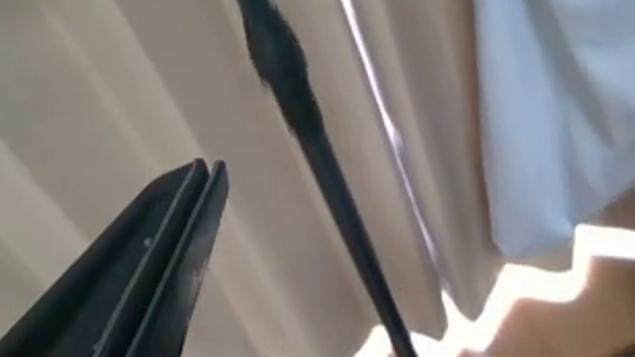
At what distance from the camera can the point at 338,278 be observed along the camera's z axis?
96.7cm

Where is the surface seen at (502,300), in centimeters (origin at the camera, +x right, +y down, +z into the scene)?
(31.4, 20.6, 109.7)

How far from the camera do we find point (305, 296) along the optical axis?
96.4cm

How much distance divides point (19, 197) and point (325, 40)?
1.144ft

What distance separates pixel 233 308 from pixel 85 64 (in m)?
0.394

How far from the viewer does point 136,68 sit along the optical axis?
0.671m

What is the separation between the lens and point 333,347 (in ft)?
3.506

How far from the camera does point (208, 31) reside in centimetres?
68.3

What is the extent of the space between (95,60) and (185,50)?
0.275 feet

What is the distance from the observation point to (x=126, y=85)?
0.676m

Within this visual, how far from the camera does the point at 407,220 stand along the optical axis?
87.7 centimetres

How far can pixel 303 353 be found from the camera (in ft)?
3.399

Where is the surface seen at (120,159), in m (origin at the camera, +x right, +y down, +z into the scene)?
(-0.199, -0.020, 0.725)

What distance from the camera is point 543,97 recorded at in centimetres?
60.0

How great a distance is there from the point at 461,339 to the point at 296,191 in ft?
1.431

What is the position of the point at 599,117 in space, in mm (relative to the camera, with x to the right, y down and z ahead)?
(255, -56, 578)

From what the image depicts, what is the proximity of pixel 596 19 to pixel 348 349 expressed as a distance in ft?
2.414

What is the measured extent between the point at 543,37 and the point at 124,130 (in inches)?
16.31
